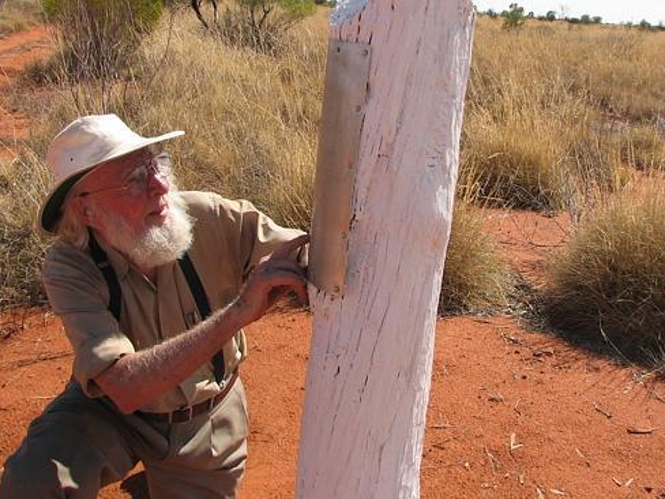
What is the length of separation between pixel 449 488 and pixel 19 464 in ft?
5.08

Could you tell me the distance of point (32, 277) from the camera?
4616 mm

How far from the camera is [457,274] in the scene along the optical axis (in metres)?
4.45

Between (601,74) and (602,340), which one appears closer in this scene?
(602,340)

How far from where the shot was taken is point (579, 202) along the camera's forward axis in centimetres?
522

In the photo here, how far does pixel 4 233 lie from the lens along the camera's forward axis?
4996 millimetres

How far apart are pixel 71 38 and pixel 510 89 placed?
14.1 feet

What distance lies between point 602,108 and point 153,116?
8405mm

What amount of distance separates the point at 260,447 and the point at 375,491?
1789 mm

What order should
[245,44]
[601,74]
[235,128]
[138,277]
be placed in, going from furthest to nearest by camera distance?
[601,74] > [245,44] > [235,128] > [138,277]

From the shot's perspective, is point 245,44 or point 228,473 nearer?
point 228,473

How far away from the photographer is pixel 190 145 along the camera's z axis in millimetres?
6438

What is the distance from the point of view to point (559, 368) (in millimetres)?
3814

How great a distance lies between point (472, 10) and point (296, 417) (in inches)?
95.5

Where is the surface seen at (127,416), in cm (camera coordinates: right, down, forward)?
(-63, 51, 233)

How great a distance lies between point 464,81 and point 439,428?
221 centimetres

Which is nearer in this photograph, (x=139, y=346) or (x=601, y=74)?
(x=139, y=346)

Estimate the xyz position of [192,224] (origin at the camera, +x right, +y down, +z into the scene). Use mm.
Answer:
(-434, -78, 2371)

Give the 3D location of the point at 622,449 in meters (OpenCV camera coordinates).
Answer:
(1.21, 0.83, 3.15)

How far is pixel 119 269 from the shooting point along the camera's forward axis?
2.26 meters

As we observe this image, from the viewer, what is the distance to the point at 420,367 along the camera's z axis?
1458 millimetres

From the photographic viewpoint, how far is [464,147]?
6798mm

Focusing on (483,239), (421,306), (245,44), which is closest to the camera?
(421,306)
